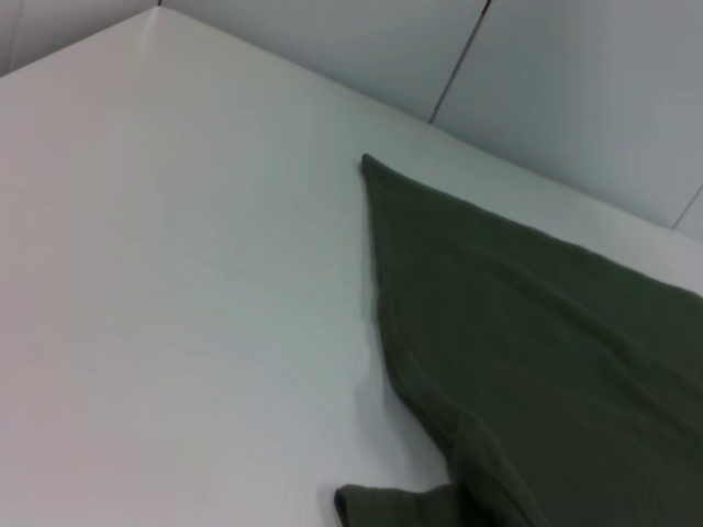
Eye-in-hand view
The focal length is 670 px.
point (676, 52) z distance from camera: 87.7 cm.
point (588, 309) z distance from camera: 53.4 cm.
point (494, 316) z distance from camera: 45.2 cm.
